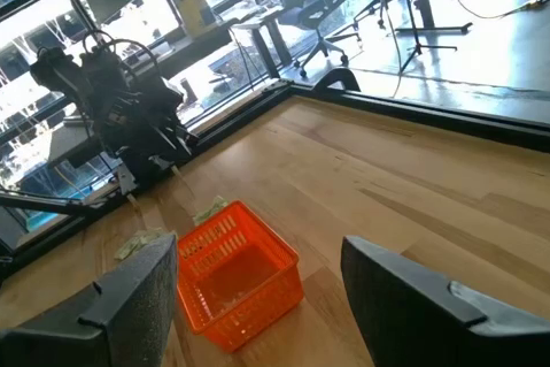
Q: Is the small square orange plastic bin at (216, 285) located at the right of the gripper, in this picture?
A: No.
Q: Say the depth of the small square orange plastic bin. Answer in mm.
A: 433 millimeters.
Q: In camera terms, does the TCP go up or down to point at the small square orange plastic bin?
A: Down.
